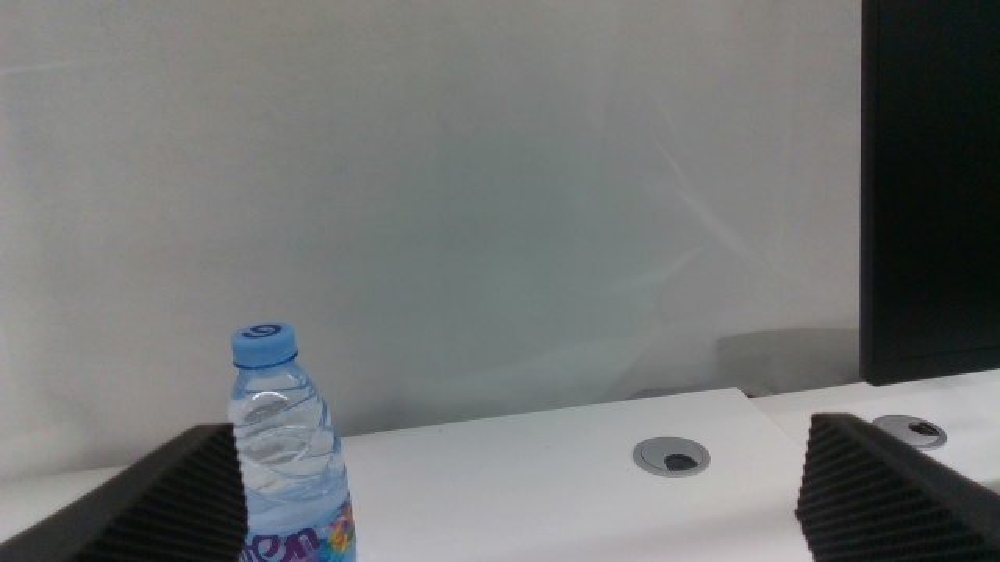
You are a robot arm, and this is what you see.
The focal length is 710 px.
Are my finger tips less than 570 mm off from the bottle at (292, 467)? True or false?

True.

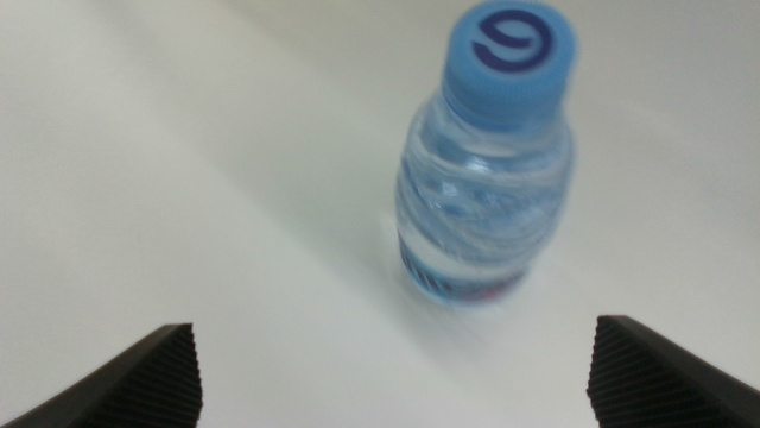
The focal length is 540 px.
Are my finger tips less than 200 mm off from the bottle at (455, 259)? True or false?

True.

